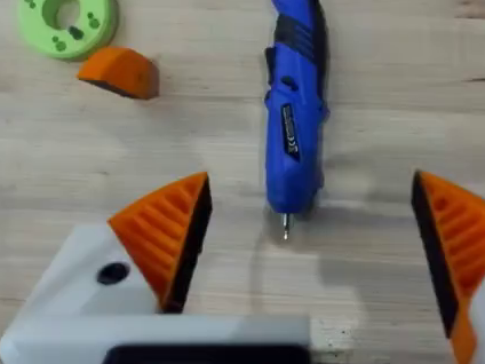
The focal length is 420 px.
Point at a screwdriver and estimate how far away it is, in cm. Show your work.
Position in the image: (296, 57)
Edge pixels: (268, 113), (327, 113)
Apparent size = 327 − 268 = 59 px
Actual size ≈ 5.4 cm
Distance = focal length × actual size ÷ apparent size = 420 × 5.4 ÷ 59 = 38.4 cm
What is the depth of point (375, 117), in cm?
40.1
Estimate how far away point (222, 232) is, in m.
0.40
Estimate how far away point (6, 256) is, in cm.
41.3
